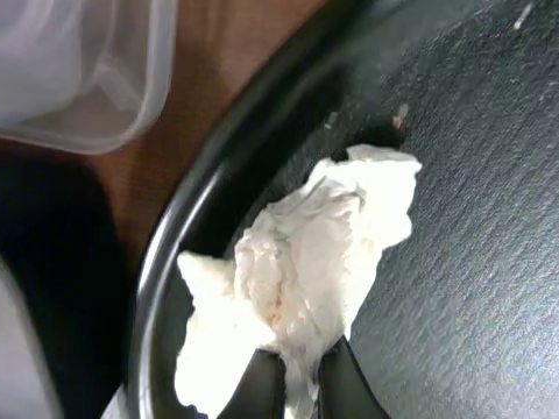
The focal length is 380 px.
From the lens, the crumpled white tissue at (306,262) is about 8.8 cm away.
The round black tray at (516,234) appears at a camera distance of 9.0 cm.
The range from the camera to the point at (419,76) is 8.3 cm.
